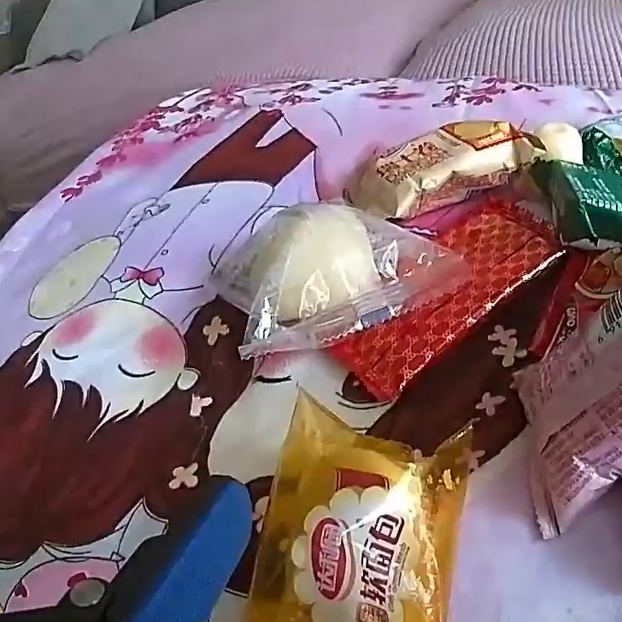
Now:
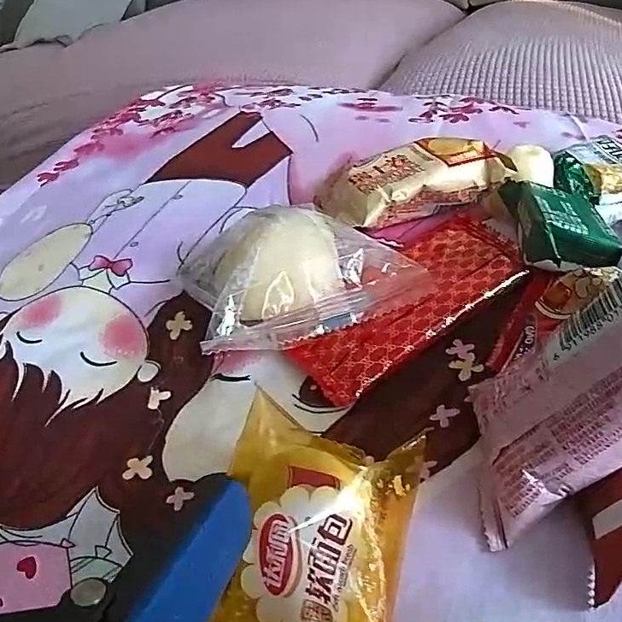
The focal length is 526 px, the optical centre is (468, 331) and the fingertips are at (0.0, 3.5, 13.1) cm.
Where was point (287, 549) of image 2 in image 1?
[339, 553]
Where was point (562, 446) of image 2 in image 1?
[611, 430]
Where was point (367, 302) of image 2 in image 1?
[405, 294]
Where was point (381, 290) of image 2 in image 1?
[418, 281]
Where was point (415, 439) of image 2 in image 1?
[462, 431]
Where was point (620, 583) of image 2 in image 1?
out of view
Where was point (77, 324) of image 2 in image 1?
[112, 337]
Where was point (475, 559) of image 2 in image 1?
[528, 547]
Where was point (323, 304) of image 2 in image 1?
[360, 299]
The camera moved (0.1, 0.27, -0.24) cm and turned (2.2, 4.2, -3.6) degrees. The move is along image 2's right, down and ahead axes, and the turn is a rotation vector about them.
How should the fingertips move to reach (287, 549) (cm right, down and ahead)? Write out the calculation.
Match in image 1: (339, 553)
Lens distortion: too large to triangulate
Depth ~ 11.3 cm
Right of the camera ~ -4.3 cm
Down from the camera ~ 5.2 cm
Offset = (right, down, depth) - fingertips = (-4.3, 5.2, 11.3) - (0.0, 3.5, 13.1) = (-4.3, 1.7, -1.8) cm
Between the fingers? maybe
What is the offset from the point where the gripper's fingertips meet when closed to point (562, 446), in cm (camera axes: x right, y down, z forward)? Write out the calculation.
Match in image 1: (611, 430)
Lens distortion: small
With the camera's turn undone = (611, 430) rotated by (-2.2, -4.2, 3.6) degrees = (564, 457)
Disparity in y = 457 - 446 = 11 px
Pixels from centre = 457 - 331 = 126 px
Depth = (focal length * move down - pixels from centre * move ahead) / disparity = (526 * 0.27 - 126 * (-0.24)) / 11 = (142.02 - (-30.24)) / 11 = 172.26 / 11 = 15.7 cm
Right of the camera = (x - centre x) * depth / focal length = (562 - 468) * 15.7 / 526 = 2.8 cm
Down from the camera = (y - centre y) * depth / focal length = (446 - 331) * 15.7 / 526 = 3.4 cm
Offset = (right, down, depth) - fingertips = (2.8, 3.4, 15.7) - (0.0, 3.5, 13.1) = (2.8, -0.1, 2.6) cm
Between the fingers? no
